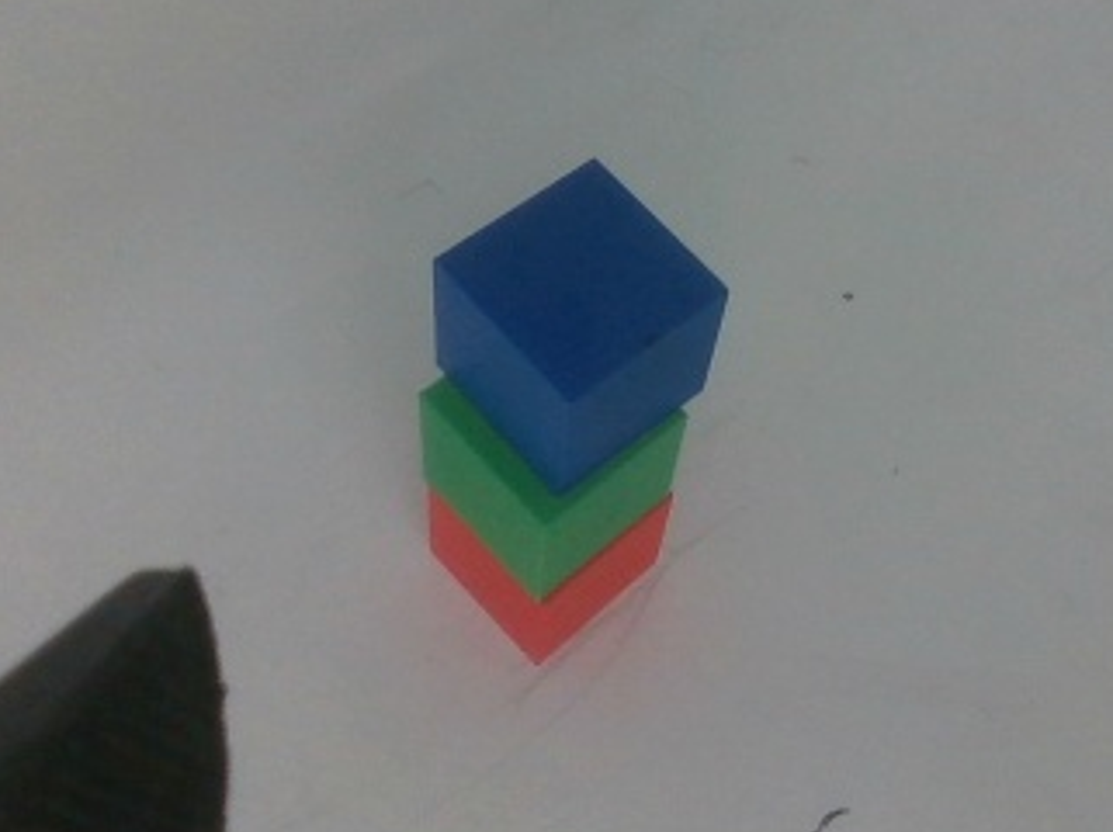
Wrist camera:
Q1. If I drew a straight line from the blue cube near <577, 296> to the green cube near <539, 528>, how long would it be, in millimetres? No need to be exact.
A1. 66 millimeters

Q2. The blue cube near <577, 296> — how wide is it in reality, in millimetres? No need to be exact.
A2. 66 millimeters

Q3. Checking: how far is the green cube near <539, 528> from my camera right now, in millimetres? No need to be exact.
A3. 393 millimeters

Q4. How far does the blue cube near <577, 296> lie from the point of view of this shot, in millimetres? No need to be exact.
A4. 365 millimeters

